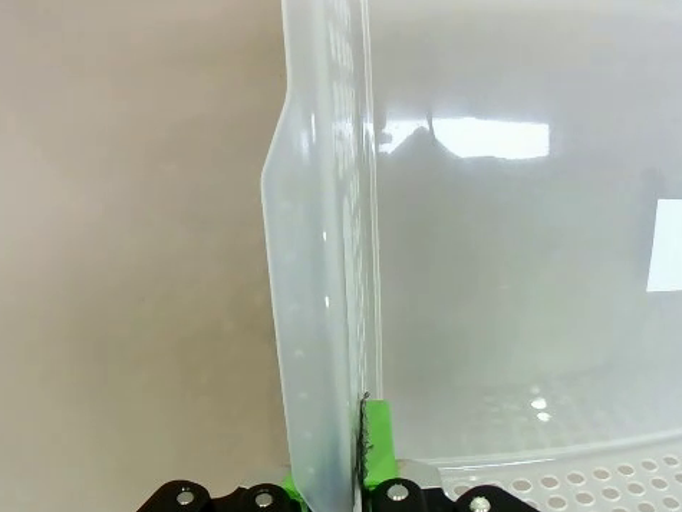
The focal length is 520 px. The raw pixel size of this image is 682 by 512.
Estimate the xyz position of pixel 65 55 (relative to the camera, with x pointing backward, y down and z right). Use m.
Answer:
(-0.171, -0.079, -0.106)

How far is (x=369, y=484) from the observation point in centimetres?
10.5

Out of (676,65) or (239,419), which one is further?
(239,419)

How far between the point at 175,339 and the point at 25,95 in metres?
0.119

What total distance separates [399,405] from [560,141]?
4.54 inches

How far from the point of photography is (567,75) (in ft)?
0.520

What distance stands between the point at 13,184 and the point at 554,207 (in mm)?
213

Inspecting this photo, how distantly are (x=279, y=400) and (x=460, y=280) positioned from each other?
8.6cm

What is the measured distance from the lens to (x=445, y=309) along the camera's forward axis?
0.610 feet

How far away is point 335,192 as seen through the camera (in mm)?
95

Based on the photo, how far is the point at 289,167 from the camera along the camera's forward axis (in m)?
0.089

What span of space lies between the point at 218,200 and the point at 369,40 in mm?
76

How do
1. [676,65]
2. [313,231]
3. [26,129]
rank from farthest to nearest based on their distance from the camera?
[26,129] → [676,65] → [313,231]

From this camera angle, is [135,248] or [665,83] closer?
[665,83]

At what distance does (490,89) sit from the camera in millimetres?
163

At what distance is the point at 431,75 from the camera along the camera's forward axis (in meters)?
0.163

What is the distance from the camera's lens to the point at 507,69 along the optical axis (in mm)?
160

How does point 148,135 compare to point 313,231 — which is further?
point 148,135

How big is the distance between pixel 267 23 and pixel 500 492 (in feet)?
0.510

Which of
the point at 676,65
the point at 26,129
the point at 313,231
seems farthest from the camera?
the point at 26,129

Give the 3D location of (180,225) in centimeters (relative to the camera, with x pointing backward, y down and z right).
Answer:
(-18.6, -1.1, -5.9)

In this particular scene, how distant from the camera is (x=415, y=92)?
16.5 cm

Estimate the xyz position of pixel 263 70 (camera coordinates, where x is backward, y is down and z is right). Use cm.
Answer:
(-16.8, -6.3, -2.6)
